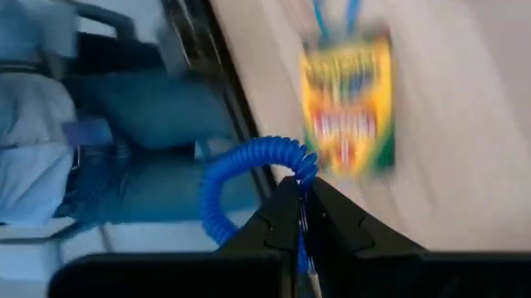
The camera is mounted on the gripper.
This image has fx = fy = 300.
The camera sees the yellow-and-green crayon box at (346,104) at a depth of 23.9 cm.
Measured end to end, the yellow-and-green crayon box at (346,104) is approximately 10.8 cm.
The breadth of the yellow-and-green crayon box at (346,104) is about 7.3 cm.
